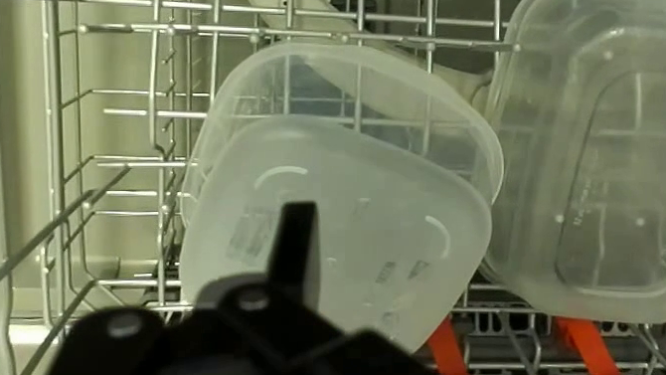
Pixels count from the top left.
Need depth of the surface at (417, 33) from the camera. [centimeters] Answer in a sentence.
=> The z-distance from the camera to the surface at (417, 33) is 43.3 cm.
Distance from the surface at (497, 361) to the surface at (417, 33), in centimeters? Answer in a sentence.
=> The 3D distance between the surface at (417, 33) and the surface at (497, 361) comes to 20.8 cm.
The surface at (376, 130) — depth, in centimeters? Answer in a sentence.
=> The scene depth at the surface at (376, 130) is 37.6 cm.
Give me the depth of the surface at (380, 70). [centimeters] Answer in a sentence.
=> The scene depth at the surface at (380, 70) is 37.7 cm.
